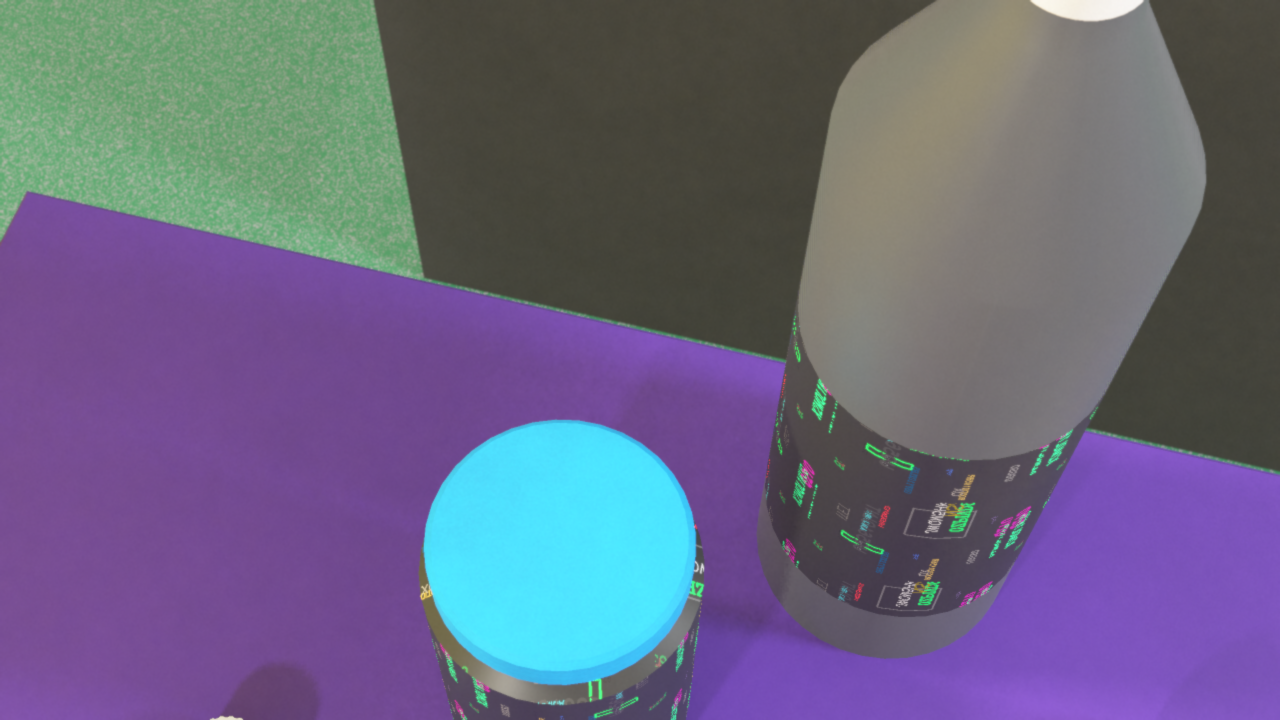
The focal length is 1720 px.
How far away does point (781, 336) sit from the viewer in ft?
4.32

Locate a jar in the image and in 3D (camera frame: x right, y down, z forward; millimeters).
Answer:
(563,579), at (-20, 58, 455)

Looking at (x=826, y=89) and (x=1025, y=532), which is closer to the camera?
(x=1025, y=532)

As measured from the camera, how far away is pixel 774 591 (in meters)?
0.59

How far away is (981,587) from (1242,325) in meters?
0.68

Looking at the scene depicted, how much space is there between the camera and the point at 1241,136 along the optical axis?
3.260 feet

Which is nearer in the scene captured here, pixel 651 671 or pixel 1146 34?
pixel 1146 34

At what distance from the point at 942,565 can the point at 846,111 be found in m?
0.17

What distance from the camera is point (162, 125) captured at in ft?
4.75

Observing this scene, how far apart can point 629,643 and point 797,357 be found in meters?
0.09

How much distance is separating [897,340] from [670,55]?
2.213 feet

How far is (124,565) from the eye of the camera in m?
0.60

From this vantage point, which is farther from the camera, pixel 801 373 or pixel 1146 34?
pixel 801 373

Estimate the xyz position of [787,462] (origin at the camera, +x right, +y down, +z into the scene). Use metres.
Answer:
(0.045, 0.031, 0.519)

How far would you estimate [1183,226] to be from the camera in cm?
38.9

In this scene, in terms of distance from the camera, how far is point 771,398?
0.63 m

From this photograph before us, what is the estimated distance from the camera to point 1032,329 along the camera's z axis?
1.279ft

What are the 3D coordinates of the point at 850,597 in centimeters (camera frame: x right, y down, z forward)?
(6.7, 7.5, 54.6)
